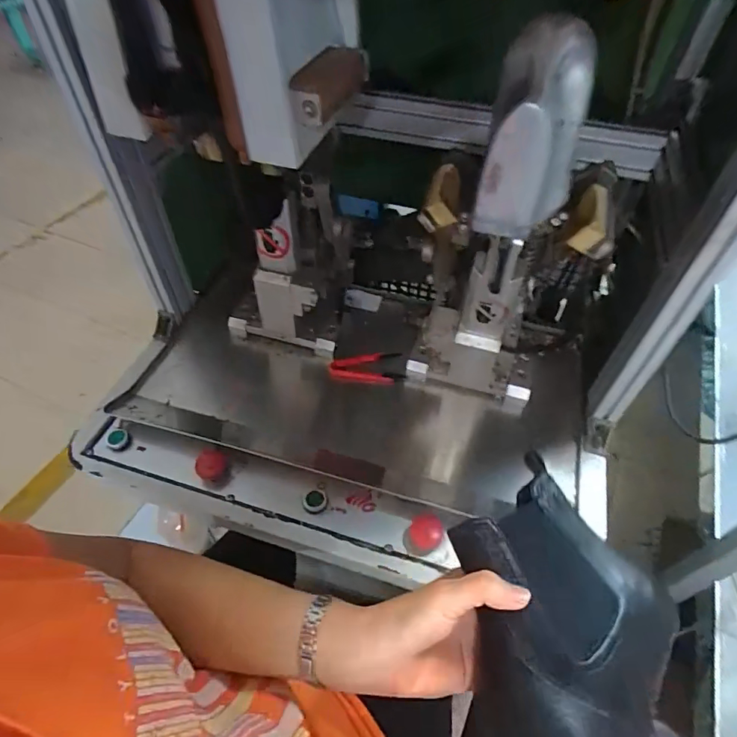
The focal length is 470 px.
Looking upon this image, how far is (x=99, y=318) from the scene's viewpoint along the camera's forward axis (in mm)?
2137

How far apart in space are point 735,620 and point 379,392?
580 mm

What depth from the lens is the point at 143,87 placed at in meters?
0.44

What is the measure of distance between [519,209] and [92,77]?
1.324ft

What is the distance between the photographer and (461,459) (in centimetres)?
75.6

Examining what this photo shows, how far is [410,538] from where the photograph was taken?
57.3 cm

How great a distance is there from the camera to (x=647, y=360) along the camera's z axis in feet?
1.84

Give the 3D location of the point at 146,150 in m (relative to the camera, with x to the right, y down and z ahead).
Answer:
(-0.266, -0.261, 0.565)

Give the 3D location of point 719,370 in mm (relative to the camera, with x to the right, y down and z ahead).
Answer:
(723, 4, 974)

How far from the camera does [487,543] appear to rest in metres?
0.33

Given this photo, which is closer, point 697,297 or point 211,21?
point 211,21

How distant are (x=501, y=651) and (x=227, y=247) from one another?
0.65 m

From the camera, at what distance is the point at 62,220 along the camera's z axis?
7.800ft

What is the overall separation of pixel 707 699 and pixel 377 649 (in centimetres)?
55.3

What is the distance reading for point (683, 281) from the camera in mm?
479

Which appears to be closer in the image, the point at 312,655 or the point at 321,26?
the point at 312,655

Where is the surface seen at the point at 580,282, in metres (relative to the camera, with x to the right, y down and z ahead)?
(0.414, -0.169, 0.923)

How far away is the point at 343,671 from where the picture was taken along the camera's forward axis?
1.018 feet

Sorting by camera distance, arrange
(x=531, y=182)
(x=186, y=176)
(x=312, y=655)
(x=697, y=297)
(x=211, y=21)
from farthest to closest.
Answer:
(x=186, y=176)
(x=697, y=297)
(x=211, y=21)
(x=312, y=655)
(x=531, y=182)

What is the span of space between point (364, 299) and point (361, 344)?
0.325 feet

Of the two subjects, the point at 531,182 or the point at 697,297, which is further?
the point at 697,297

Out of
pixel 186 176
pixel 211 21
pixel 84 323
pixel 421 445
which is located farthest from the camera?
pixel 84 323

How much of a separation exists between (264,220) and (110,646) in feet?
1.74
